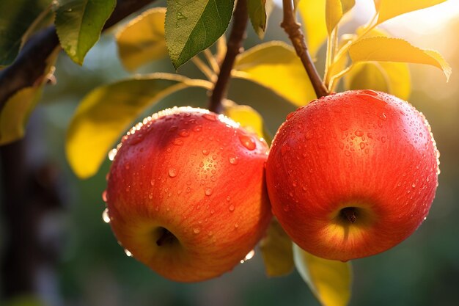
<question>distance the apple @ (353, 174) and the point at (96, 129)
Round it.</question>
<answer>0.20 m</answer>
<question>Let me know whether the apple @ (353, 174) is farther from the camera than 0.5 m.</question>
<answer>no</answer>
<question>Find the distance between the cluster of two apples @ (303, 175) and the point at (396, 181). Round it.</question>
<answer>0.04 m</answer>
